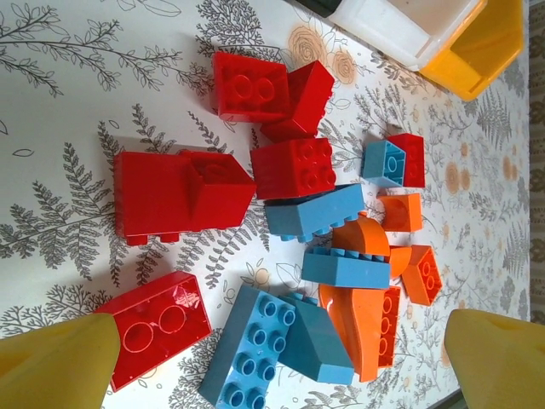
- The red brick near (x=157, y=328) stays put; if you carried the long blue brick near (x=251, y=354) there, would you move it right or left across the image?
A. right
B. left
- B.
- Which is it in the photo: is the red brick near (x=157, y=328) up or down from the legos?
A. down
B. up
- A.
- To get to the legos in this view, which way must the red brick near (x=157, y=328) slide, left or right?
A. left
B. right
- B.
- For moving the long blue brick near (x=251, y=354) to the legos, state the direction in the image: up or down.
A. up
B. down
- A.
